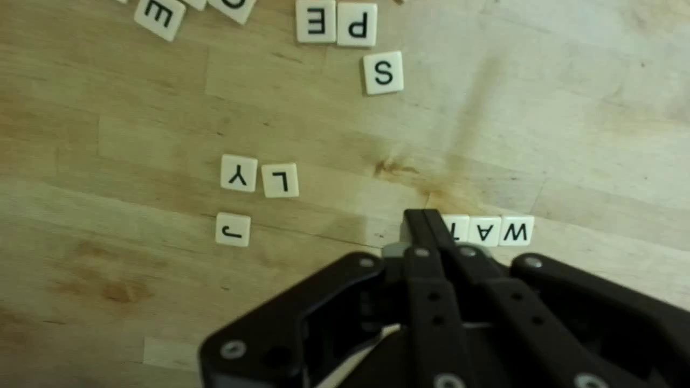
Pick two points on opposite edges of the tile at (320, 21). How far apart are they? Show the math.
Physical size ≈ 1.9 cm
Edge pixels: (296, 21), (335, 21)
Size in the image = 335 - 296 = 39 px
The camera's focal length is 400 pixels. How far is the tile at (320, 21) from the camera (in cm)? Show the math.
Distance = focal length × physical size / size in the image = 400 × 1.9 / 39 = 19.5 cm
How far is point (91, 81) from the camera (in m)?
0.199
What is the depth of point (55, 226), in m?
0.229
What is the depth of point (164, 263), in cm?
23.9
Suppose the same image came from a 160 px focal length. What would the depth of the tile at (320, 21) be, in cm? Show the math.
Distance = focal length × physical size / size in the image = 160 × 1.9 / 39 = 7.8 cm
